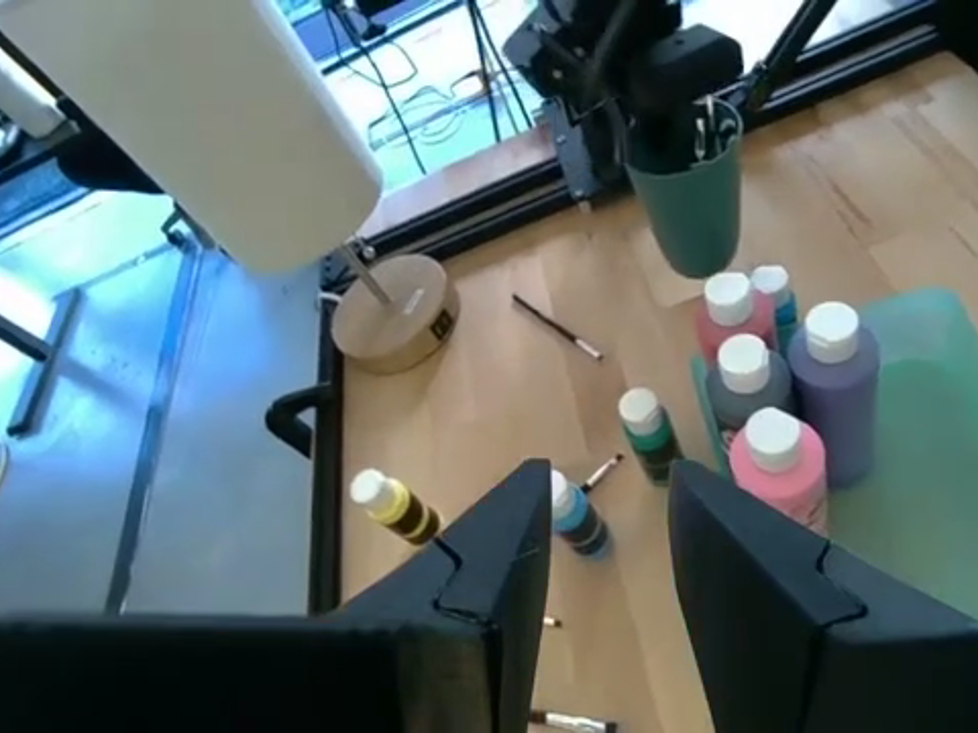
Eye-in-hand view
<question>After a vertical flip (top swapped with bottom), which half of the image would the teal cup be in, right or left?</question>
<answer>right</answer>
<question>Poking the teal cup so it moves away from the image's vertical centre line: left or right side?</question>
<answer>left</answer>
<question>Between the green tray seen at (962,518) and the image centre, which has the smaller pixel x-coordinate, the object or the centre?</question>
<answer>the centre</answer>
